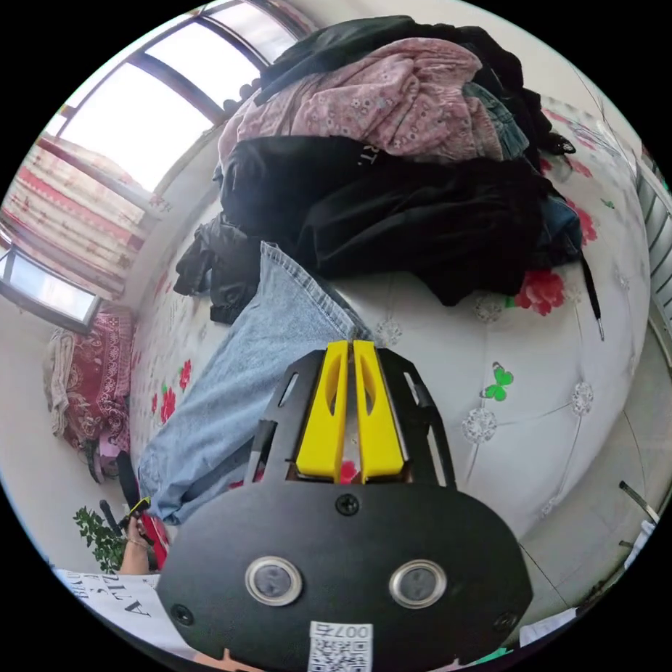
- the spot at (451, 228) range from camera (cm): 13.7
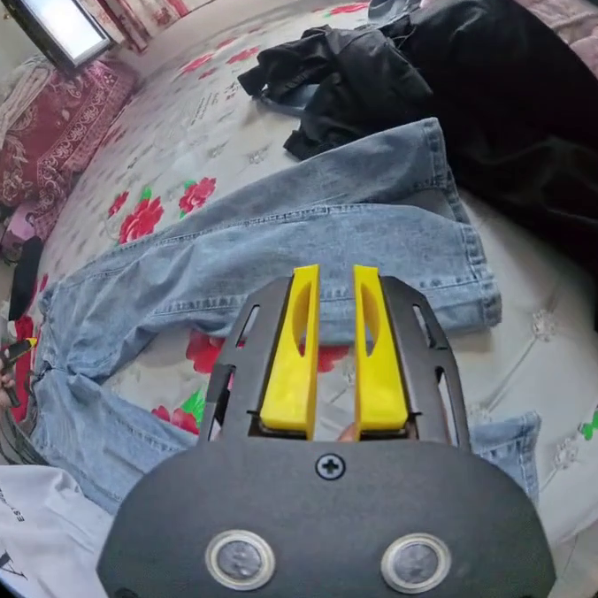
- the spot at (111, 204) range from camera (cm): 52.2
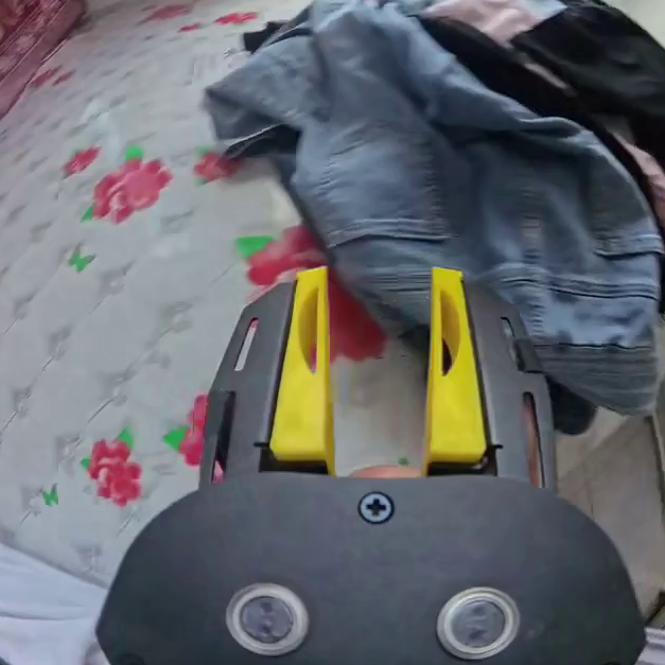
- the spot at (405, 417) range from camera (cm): 31.6
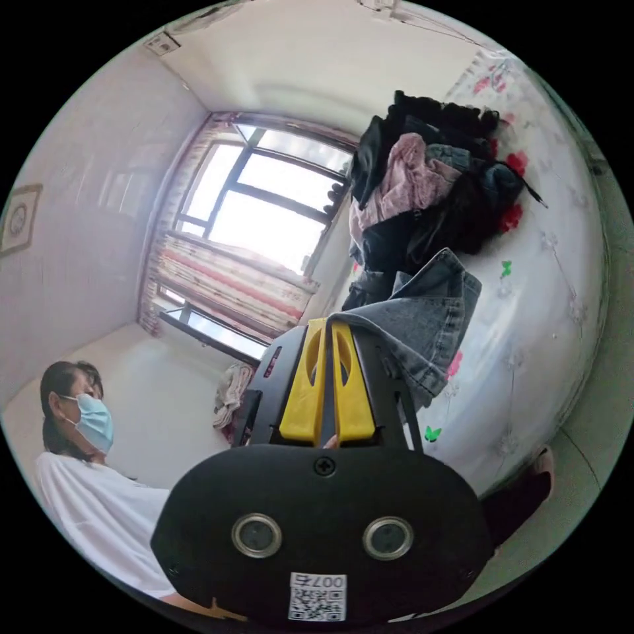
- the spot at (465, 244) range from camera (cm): 30.5
